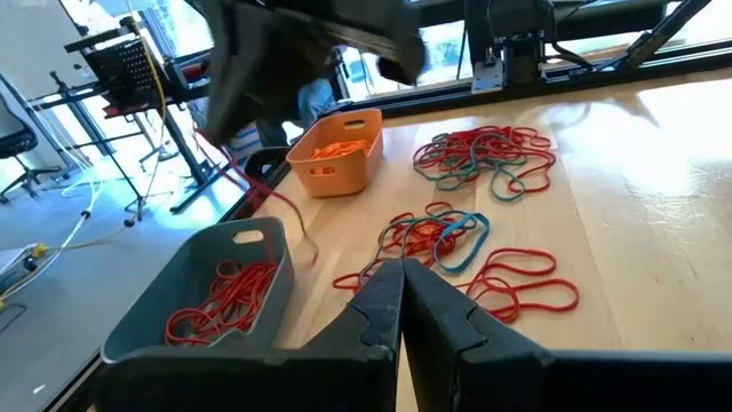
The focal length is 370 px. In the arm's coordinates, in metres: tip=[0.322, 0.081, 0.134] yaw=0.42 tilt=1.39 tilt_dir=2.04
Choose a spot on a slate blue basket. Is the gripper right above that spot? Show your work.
Slate blue basket: pixel (176, 291)
Spot straight below the gripper: below the image
Gap right in the image ≈ -0.222 m
Gap up in the image ≈ 0.166 m
Image right, in the arm's axes = (cos(yaw), sin(yaw)) = (cos(0.42), sin(0.42)) = (0.913, 0.408)
Image up, in the arm's axes = (-sin(yaw), cos(yaw)) = (-0.408, 0.913)
Move = gap right * image right + gap up * image up = -0.222 * (0.913, 0.408) + 0.166 * (-0.408, 0.913) = (-0.270, 0.061) m
Goal = tip + move = (0.322, 0.081) + (-0.270, 0.061) = (0.052, 0.142) m
Distance to move = sqrt((-0.270)^2 + 0.061^2) = 0.277 m
Lined up (within 0.02 m)? 0.277 >= 0.02, so no
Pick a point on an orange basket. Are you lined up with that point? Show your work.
Orange basket: pixel (334, 176)
Spot straight below the gripper: below the image
Gap right in the image ≈ -0.084 m
Gap up in the image ≈ 0.327 m
Image right, in the arm's axes = (cos(yaw), sin(yaw)) = (cos(0.42), sin(0.42)) = (0.913, 0.408)
Image up, in the arm's axes = (-sin(yaw), cos(yaw)) = (-0.408, 0.913)
Move = gap right * image right + gap up * image up = -0.084 * (0.913, 0.408) + 0.327 * (-0.408, 0.913) = (-0.210, 0.264) m
Goal = tip + move = (0.322, 0.081) + (-0.210, 0.264) = (0.112, 0.345) m
Distance to move = sqrt((-0.210)^2 + 0.264^2) = 0.337 m
Lined up (within 0.02 m)? 0.337 >= 0.02, so no
